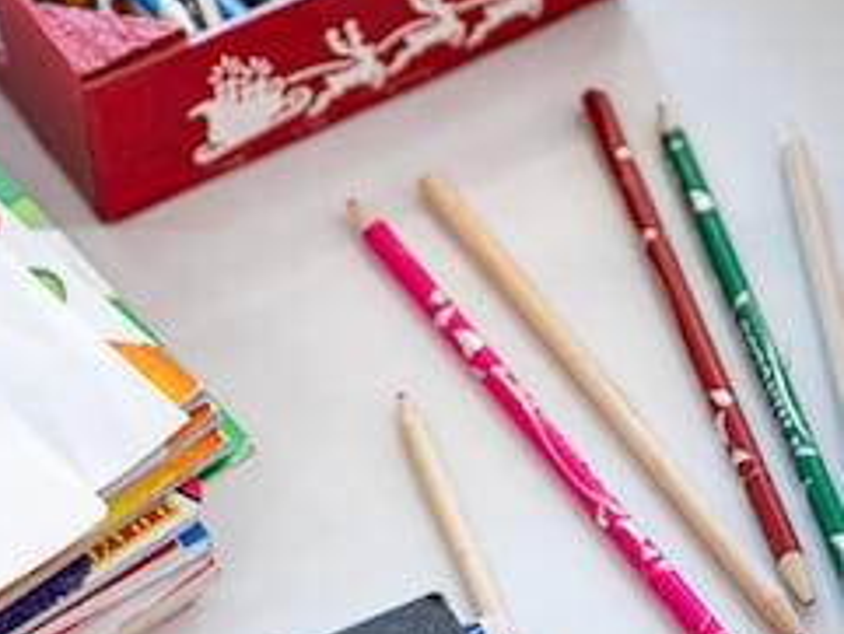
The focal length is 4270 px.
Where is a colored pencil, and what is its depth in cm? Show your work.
Pixel: (698, 345)
Edge pixels: (590, 89), (807, 600)
Size in pixels = sqrt((807 - 590)^2 + (600 - 89)^2) = 555 px
True size ≈ 14.3 cm
Distance = focal length * true size / size in pixels = 4270 * 14.3 / 555 = 110.0 cm
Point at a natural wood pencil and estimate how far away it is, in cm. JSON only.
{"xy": [611, 404], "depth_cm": 109.6}
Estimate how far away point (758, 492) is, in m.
1.075
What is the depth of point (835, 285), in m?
1.116
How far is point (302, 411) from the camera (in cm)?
111.3
